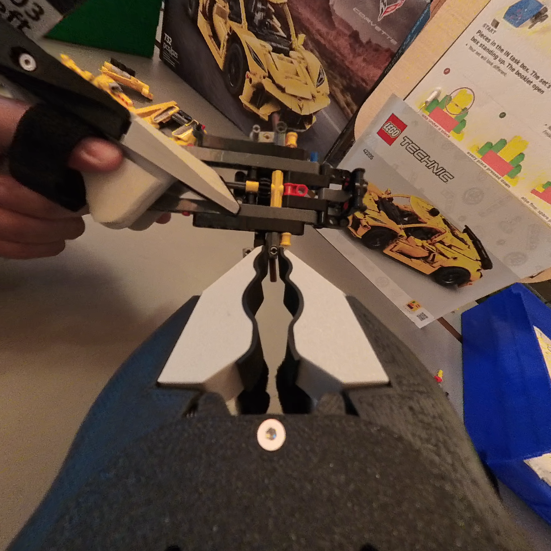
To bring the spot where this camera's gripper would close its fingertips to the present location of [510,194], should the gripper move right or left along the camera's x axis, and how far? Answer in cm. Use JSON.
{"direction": "right", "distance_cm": 26.0}

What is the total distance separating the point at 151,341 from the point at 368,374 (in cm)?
6.8

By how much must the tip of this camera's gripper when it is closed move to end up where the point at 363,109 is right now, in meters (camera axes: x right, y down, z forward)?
(0.127, -0.223, 0.178)

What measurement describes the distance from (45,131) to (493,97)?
433mm

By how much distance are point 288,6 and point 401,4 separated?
15.1 centimetres

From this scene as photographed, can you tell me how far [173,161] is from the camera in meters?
0.119

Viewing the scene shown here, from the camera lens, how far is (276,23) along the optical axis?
1.124 ft

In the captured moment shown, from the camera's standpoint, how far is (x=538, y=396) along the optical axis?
252mm

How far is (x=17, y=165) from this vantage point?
0.344 ft

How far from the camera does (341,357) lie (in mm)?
70

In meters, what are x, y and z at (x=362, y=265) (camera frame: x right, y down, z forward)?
(0.142, -0.017, 0.377)

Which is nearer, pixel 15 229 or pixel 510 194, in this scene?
pixel 15 229

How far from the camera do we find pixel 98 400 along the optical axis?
0.060m

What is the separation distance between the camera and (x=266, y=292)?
0.906 feet

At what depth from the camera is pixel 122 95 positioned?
340 millimetres

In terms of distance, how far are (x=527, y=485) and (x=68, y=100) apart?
1.576ft

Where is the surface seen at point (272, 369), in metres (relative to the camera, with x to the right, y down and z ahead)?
(-0.003, 0.093, 0.230)

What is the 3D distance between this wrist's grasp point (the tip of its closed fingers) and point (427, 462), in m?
0.123

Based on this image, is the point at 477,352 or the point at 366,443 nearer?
the point at 366,443

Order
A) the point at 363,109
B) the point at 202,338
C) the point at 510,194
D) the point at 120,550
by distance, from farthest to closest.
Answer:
1. the point at 363,109
2. the point at 510,194
3. the point at 202,338
4. the point at 120,550

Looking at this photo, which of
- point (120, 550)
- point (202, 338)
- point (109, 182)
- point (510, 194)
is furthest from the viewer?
point (510, 194)

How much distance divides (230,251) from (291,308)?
193 millimetres

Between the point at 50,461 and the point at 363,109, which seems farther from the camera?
the point at 363,109

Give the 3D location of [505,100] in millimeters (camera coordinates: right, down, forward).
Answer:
(275, -209, 276)

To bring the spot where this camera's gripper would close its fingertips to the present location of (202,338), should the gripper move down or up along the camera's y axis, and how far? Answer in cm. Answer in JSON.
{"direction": "down", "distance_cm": 3.6}

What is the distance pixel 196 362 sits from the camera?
0.069m

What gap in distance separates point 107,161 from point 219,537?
0.473 feet
